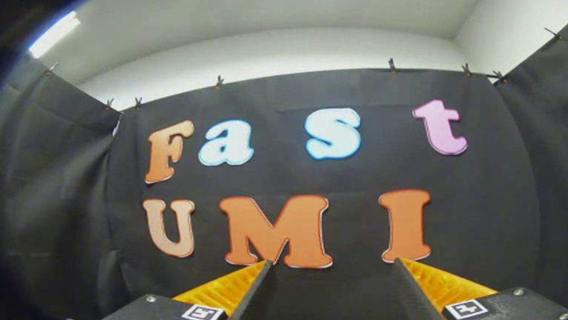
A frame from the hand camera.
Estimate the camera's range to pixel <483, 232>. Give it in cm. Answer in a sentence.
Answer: Pixel <483, 232> is at a depth of 51.8 centimetres.
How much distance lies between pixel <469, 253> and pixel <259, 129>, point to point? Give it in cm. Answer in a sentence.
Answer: Pixel <259, 129> lies at a distance from pixel <469, 253> of about 78.9 centimetres.
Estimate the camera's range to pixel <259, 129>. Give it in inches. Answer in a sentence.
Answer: The camera sees pixel <259, 129> at a depth of 30.1 inches.
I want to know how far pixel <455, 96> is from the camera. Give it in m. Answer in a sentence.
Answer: The range from the camera to pixel <455, 96> is 0.676 metres.
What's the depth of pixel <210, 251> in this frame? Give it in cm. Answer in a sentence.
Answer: Pixel <210, 251> is at a depth of 68.6 centimetres.
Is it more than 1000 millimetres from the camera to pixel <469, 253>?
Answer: no
